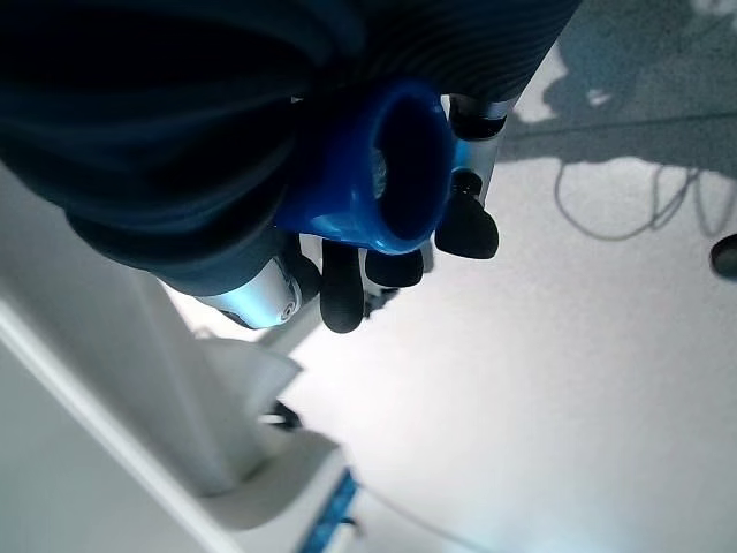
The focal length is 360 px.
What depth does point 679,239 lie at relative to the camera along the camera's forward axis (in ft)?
1.569

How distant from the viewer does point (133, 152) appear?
0.159 ft

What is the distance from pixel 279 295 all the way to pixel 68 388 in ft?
0.337

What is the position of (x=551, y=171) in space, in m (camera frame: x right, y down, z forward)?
(0.277, -0.172, 0.507)

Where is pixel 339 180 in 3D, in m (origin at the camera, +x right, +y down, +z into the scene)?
(-0.002, -0.023, 0.073)

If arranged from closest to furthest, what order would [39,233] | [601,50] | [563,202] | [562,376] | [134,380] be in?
1. [39,233]
2. [134,380]
3. [601,50]
4. [563,202]
5. [562,376]

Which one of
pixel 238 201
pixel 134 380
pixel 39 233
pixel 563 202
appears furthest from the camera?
pixel 563 202

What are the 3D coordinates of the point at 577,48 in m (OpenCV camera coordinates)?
(0.267, -0.291, 0.429)

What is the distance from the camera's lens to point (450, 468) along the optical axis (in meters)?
0.975

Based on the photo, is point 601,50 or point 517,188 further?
point 517,188

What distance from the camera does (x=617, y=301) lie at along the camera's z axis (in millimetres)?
561

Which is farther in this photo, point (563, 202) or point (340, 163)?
point (563, 202)

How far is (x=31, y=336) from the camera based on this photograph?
12.9cm

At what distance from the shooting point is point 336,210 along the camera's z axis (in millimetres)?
75

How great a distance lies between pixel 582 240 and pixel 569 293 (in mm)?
94

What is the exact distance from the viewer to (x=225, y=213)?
0.061 metres

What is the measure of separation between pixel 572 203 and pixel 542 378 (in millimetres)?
346

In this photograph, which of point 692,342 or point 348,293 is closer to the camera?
point 348,293

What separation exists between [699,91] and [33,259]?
608 millimetres

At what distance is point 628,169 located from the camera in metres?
0.466

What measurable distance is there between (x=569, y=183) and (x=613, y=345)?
0.286 metres

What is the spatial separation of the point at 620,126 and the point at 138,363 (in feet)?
1.856

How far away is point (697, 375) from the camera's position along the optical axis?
0.565 metres
